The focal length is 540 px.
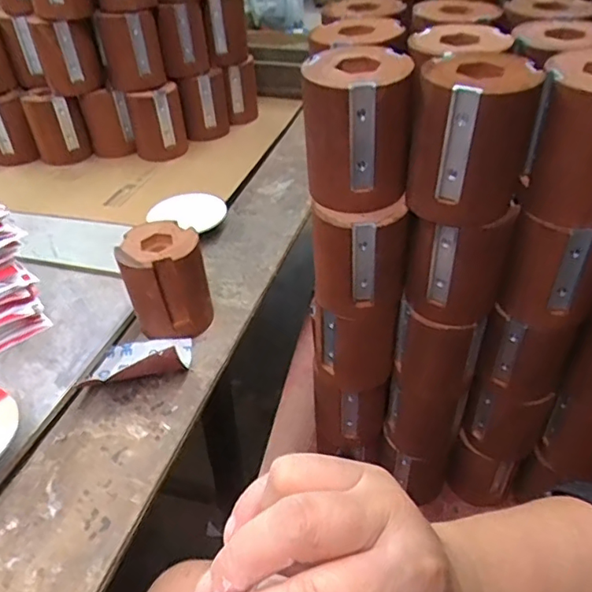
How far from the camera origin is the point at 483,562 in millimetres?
223

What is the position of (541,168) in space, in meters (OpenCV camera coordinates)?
(0.189, -0.098, 0.418)

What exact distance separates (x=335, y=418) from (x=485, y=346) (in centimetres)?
17.7

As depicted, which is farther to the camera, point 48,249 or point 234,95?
point 234,95

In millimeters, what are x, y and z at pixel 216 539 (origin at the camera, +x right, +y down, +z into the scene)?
(-158, 486, 1076)

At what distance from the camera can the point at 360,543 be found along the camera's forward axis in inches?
6.84

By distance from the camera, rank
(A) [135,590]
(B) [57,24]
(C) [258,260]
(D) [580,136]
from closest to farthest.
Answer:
(D) [580,136], (C) [258,260], (B) [57,24], (A) [135,590]

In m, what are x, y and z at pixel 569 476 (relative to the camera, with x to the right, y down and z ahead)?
(0.290, 0.191, 0.572)

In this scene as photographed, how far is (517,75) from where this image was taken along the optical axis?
1.145 feet

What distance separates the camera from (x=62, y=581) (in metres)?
0.38

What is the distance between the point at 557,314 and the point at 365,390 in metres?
0.19

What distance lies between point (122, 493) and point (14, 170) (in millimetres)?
619

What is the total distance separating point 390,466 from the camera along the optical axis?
63.6 centimetres

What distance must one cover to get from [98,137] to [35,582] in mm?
661

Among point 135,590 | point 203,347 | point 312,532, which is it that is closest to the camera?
point 312,532

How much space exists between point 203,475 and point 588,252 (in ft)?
2.79

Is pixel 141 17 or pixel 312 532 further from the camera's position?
pixel 141 17

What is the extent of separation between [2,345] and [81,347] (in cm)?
7.8

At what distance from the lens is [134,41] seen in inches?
29.89

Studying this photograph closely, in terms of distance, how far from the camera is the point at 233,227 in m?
0.70

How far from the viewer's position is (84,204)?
74.6 centimetres

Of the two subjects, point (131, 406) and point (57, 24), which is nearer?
point (131, 406)

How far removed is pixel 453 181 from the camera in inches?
15.09
